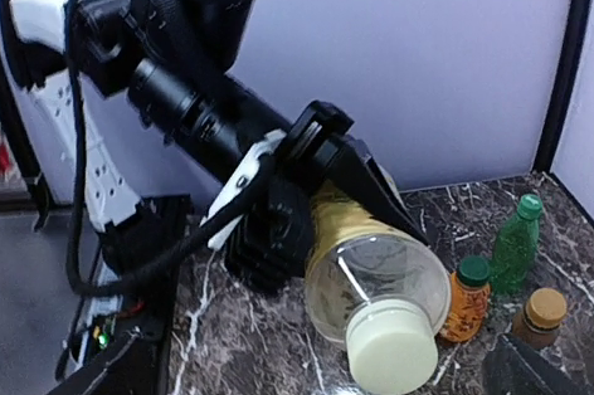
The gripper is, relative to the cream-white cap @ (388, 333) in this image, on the left.
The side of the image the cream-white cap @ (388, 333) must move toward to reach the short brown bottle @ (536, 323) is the right.
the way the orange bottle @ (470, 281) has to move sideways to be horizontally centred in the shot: left.
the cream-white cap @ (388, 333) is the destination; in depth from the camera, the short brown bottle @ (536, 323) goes closer
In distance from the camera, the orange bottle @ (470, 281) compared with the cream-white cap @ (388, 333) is farther.
